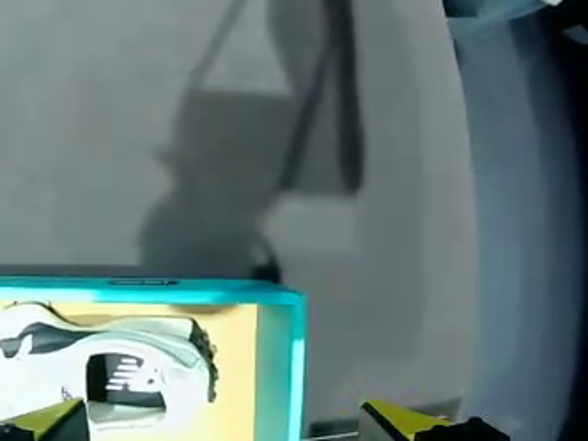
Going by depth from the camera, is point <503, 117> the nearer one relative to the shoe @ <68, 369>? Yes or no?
no
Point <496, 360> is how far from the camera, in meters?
The depth is 0.452 m.
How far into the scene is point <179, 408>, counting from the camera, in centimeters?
Approximately 23.2 cm.
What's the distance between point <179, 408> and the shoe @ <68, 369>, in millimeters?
Just about 89 mm.
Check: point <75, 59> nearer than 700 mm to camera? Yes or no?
yes
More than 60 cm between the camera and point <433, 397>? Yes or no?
no
